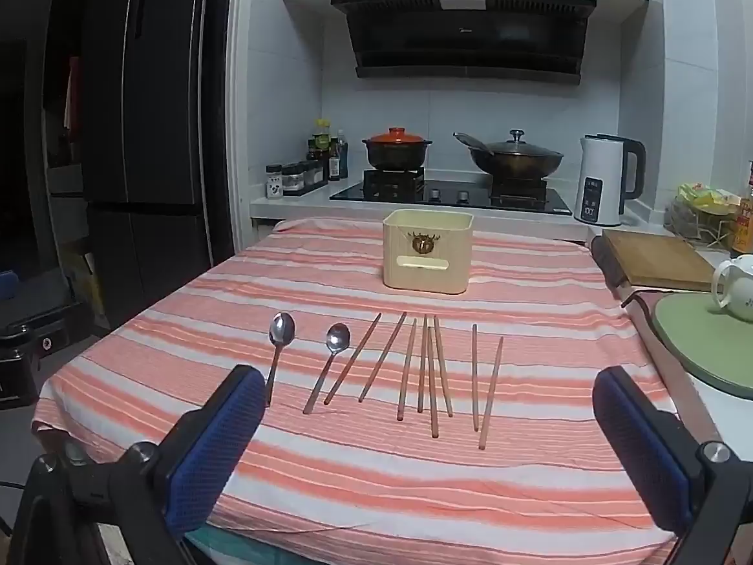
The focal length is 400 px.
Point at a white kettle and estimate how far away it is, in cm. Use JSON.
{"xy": [601, 197], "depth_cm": 98.7}
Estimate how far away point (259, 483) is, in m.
0.301
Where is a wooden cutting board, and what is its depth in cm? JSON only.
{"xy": [658, 261], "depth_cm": 68.8}
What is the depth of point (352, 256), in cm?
90.1
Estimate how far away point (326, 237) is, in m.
1.035
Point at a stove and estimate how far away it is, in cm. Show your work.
Pixel: (382, 185)
Edge pixels: (358, 183), (560, 197)
Apparent size = sqrt((560 - 358)**2 + (197 - 183)**2) = 202 px
Real size ~ 70.5 cm
Distance from the camera = focal length * real size / apparent size = 400 * 70.5 / 202 = 139.6 cm
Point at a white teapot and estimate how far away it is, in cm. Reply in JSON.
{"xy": [752, 279], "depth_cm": 43.2}
